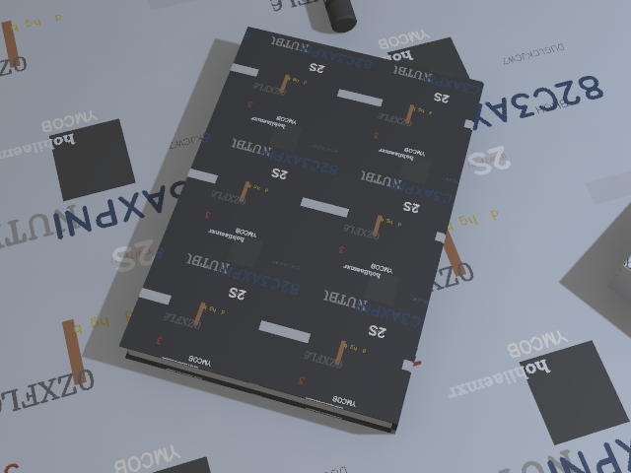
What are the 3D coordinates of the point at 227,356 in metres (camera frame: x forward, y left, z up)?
(0.436, 0.041, -0.055)

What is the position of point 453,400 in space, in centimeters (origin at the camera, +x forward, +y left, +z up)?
(44.5, -6.5, -7.7)

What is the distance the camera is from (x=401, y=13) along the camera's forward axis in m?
0.55

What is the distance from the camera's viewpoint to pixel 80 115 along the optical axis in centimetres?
51.5

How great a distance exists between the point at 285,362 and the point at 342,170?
10.6 centimetres

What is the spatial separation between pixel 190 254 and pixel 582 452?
0.21 m

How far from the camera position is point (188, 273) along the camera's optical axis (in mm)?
454

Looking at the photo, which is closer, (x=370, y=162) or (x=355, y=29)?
(x=370, y=162)

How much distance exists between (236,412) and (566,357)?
6.32 inches

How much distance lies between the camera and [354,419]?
0.44m

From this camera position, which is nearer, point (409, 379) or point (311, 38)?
point (409, 379)

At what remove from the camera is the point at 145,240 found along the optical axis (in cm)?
48.1

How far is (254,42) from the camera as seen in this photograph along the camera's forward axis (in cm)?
51.7

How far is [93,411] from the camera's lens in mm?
441

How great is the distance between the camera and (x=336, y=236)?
0.46 metres

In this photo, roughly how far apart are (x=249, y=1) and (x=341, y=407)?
0.833 ft

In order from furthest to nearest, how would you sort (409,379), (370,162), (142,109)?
(142,109)
(370,162)
(409,379)

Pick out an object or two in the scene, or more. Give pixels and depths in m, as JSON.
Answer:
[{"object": "book", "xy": [310, 230], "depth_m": 0.466}]
